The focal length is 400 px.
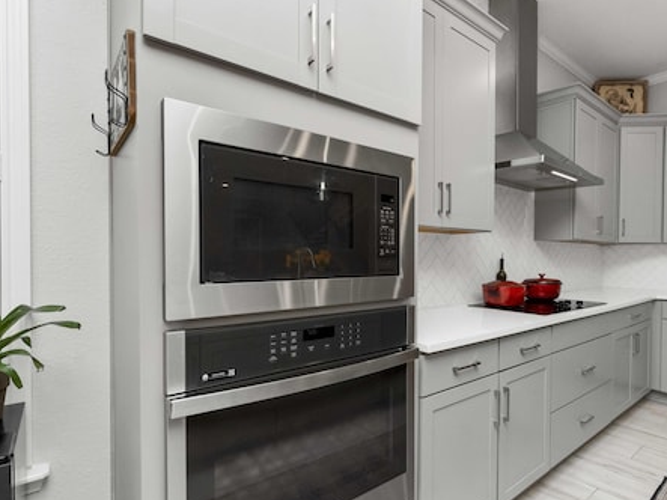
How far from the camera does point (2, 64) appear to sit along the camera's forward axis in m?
1.21

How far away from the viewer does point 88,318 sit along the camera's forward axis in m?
1.30

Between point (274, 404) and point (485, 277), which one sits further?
point (485, 277)

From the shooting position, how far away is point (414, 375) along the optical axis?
1392 millimetres

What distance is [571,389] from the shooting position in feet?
6.84

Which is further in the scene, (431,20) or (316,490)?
(431,20)

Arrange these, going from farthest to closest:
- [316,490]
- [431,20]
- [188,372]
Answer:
[431,20], [316,490], [188,372]

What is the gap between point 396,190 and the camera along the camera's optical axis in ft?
4.43

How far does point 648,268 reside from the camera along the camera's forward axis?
3597 millimetres

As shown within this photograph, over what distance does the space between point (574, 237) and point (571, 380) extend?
130cm

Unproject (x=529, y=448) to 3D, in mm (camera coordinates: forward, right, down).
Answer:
(1827, 977, 987)

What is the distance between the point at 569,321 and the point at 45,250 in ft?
7.58

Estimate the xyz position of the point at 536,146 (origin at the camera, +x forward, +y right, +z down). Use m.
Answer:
(2.27, 1.24, -0.62)

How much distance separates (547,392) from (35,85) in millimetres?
2367

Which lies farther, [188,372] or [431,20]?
[431,20]

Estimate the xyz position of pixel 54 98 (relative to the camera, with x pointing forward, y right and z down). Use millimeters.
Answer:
(1282, -773, -426)

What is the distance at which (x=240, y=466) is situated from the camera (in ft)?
3.49

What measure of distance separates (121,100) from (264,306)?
2.04 ft

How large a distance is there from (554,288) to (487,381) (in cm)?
108

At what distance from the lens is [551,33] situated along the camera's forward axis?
3.07 m

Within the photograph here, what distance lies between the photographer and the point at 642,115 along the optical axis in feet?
10.8

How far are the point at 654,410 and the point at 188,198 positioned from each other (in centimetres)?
386

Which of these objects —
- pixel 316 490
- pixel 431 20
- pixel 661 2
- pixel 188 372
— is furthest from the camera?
pixel 661 2
